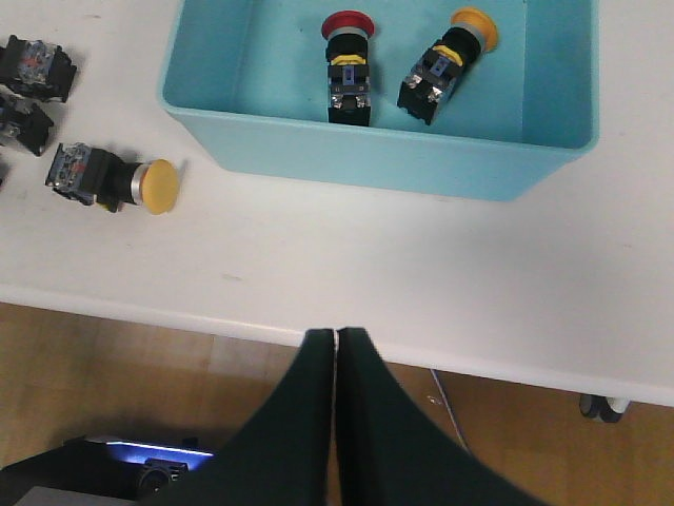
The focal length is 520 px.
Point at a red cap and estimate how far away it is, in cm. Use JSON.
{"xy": [344, 18], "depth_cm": 37.2}
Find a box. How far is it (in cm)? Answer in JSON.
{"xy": [244, 81], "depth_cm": 40.4}
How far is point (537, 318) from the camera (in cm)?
35.6
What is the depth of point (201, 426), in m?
1.108
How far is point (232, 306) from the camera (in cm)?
36.4
